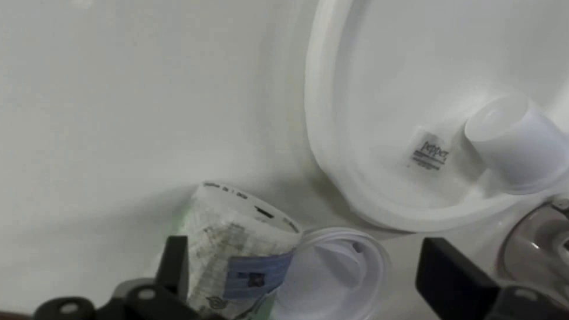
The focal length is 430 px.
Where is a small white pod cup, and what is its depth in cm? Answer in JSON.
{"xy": [521, 143], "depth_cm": 24.3}
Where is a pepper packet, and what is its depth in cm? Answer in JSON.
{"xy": [429, 150], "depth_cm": 27.2}
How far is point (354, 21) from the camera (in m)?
0.21
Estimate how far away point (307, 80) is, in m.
0.21
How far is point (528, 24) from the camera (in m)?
0.25
